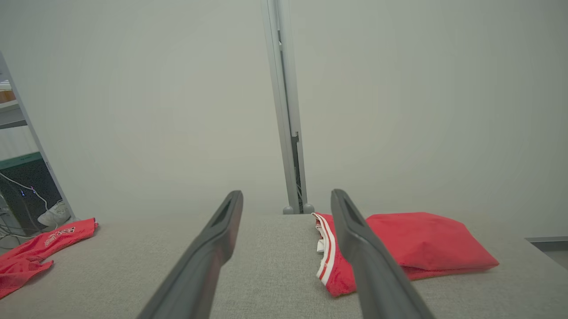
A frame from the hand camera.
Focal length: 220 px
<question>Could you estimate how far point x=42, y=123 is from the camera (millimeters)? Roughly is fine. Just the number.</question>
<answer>776</answer>
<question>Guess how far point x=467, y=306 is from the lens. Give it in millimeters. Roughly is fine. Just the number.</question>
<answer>225</answer>
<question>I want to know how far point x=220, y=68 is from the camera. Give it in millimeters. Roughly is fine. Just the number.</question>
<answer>642</answer>
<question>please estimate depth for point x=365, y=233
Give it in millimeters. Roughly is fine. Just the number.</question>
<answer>79</answer>
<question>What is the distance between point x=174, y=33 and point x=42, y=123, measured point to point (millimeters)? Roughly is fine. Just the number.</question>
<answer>648</answer>
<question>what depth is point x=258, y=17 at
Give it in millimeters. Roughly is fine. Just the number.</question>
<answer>584</answer>
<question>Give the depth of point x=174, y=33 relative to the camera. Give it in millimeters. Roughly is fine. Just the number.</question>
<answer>620</answer>
